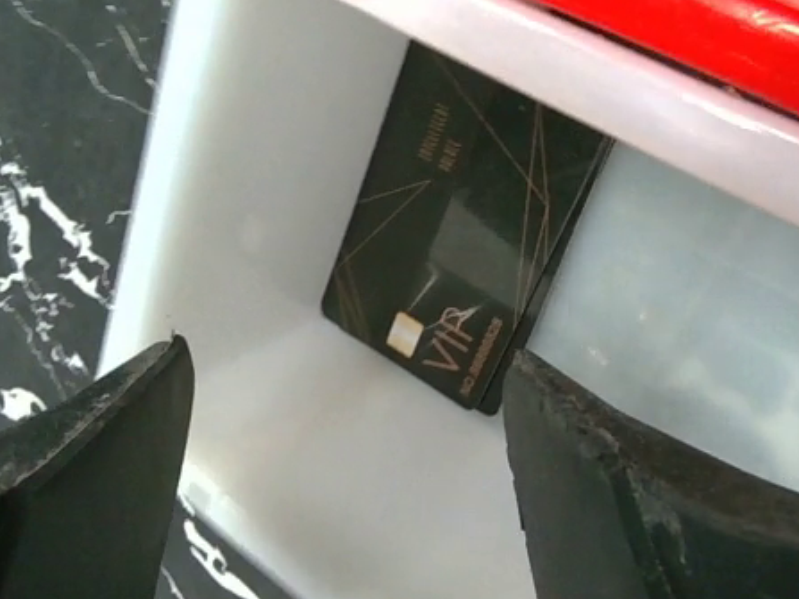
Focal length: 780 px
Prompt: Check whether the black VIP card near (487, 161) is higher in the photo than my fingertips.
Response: Yes.

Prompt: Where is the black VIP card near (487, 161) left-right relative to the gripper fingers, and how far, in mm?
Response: It's 34 mm right.

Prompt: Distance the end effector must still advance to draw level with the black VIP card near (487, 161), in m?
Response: That'd be 0.06 m.

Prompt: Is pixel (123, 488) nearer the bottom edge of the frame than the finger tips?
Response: Yes.

